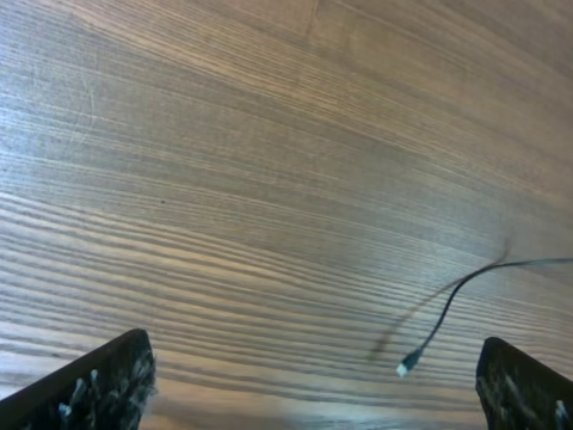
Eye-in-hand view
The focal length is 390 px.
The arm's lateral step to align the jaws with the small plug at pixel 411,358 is 89 mm to the right.
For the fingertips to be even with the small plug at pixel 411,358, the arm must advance 208 mm.
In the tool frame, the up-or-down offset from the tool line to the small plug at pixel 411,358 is 221 mm down.
